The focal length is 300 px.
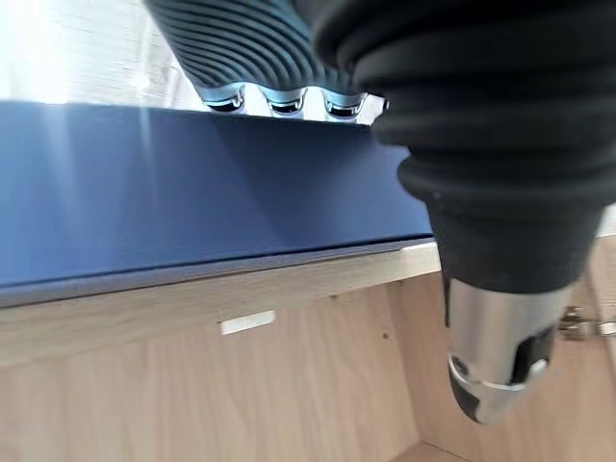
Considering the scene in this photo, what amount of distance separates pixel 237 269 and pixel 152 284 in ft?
0.09

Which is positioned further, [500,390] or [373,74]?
[500,390]

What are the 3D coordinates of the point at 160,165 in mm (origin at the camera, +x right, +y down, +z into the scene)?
(-45, -24, 88)

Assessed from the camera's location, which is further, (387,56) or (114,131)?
(114,131)

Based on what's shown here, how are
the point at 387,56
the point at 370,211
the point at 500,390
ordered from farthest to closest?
the point at 370,211, the point at 500,390, the point at 387,56

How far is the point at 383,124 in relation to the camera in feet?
0.20

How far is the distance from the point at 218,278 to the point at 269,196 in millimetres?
33

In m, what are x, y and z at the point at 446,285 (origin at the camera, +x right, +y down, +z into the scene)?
(0.032, 0.010, 0.075)

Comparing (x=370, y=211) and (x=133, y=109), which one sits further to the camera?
(x=370, y=211)

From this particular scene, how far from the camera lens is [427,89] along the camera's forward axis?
5.2cm

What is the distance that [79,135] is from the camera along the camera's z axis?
0.253 ft

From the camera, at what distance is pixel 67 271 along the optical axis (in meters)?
0.08

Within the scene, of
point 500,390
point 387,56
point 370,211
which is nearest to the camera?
point 387,56

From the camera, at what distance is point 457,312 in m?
0.07

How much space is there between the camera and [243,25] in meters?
0.07

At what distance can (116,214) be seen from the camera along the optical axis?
0.08 meters

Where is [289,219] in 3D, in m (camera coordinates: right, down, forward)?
(-0.009, -0.009, 0.104)

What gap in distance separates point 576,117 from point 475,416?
0.08m

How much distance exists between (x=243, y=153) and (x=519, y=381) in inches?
3.98

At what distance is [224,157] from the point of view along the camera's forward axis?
97 mm

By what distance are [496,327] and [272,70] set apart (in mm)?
90

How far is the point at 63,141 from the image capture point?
0.248 ft

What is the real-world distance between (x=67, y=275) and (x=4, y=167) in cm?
2.9
